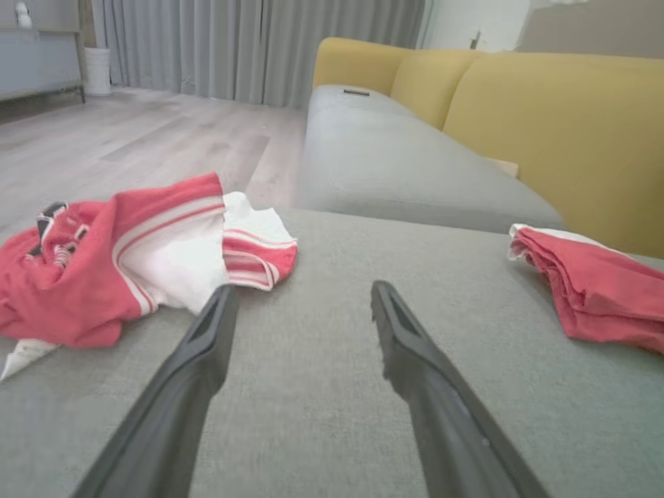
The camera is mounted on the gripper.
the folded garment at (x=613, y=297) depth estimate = 29.7 centimetres.
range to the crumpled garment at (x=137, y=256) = 26.1 centimetres.
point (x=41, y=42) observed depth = 196.4 centimetres.
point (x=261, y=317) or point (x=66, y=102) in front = Point (x=261, y=317).
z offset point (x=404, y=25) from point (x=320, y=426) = 323.1 centimetres.
